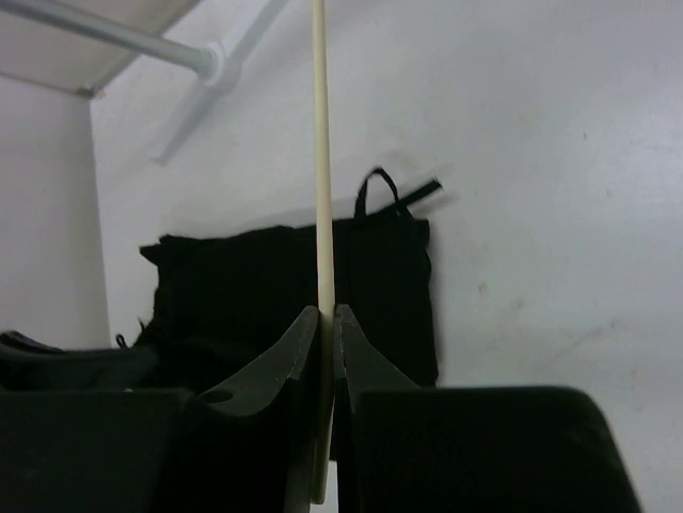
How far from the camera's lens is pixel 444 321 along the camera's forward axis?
372 millimetres

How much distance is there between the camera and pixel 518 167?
0.328m

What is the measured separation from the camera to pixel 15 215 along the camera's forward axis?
0.755 m

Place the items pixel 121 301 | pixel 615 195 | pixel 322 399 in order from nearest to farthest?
pixel 322 399
pixel 615 195
pixel 121 301

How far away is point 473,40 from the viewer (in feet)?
1.135

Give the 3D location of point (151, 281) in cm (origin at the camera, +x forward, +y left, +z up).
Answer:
(68.6, 31.4, -3.6)

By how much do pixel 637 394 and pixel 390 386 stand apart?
29.3cm

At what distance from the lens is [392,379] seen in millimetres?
82

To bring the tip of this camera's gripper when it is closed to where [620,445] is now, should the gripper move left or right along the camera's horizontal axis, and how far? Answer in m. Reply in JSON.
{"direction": "right", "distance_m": 0.026}

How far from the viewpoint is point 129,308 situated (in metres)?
0.735

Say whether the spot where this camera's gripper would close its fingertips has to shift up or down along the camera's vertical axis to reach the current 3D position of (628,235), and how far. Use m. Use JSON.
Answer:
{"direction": "up", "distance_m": 0.036}

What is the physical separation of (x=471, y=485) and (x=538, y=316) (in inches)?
12.94

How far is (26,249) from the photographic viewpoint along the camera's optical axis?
0.760m

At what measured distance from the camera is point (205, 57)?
504 millimetres

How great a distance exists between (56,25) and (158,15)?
289 mm

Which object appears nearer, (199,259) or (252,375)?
(252,375)

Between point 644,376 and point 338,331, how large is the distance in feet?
0.892

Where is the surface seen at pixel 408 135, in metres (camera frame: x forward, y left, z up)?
(0.386, -0.059, 0.114)

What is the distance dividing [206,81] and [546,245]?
1.449ft

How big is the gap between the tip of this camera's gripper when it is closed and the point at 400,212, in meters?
0.211

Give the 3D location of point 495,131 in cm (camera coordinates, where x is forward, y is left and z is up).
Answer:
(33.8, -12.2, 10.3)

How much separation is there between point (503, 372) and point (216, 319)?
320 mm

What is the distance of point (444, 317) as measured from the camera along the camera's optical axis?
372 mm

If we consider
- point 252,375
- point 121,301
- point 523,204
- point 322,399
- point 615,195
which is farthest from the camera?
point 121,301

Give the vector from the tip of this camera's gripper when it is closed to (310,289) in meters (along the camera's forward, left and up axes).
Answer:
(0.253, 0.027, -0.009)

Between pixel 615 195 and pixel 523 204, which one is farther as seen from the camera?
pixel 523 204

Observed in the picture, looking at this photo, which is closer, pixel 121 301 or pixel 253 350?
pixel 253 350
